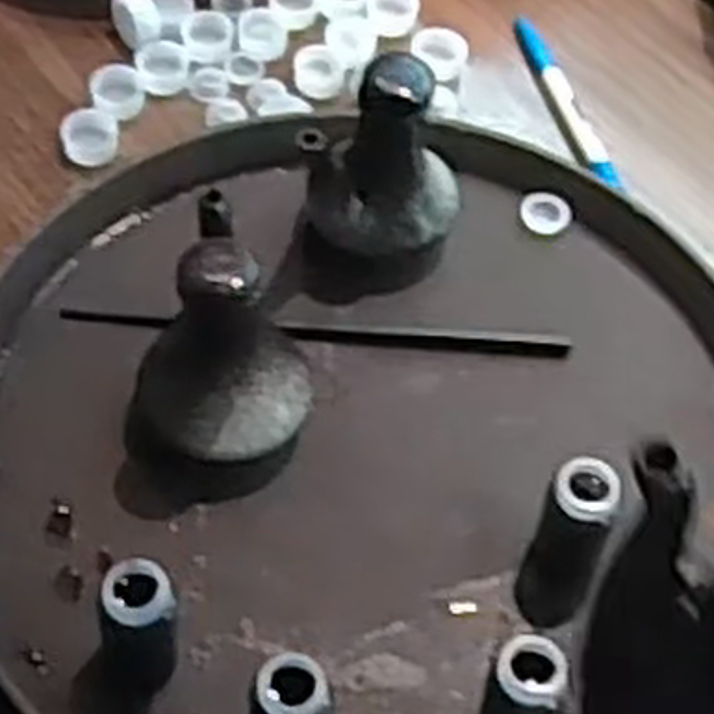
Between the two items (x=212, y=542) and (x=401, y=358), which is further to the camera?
(x=401, y=358)

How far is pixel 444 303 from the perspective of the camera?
0.639m

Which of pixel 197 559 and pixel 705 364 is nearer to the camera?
pixel 197 559

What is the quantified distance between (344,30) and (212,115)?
8.3 centimetres

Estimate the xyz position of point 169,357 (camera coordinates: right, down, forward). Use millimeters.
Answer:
(-75, 0, 567)

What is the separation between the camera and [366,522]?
0.577 m

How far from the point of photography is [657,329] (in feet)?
2.076

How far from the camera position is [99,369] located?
610 millimetres

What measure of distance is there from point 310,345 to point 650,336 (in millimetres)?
148

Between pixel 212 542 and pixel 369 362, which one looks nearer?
pixel 212 542

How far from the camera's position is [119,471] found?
1.924 feet

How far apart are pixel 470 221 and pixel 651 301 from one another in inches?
3.54

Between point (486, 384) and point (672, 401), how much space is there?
78 mm

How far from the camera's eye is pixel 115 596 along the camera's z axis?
0.492 meters

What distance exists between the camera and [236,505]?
57.7 centimetres

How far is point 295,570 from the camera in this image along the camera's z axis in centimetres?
56.2

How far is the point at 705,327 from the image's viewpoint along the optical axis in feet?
2.073

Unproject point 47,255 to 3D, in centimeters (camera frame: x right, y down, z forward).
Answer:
(-13.6, -4.5, 62.6)

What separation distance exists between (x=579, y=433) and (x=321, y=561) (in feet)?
0.409

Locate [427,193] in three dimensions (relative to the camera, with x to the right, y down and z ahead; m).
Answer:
(0.031, -0.072, 0.637)

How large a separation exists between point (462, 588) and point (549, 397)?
0.332ft
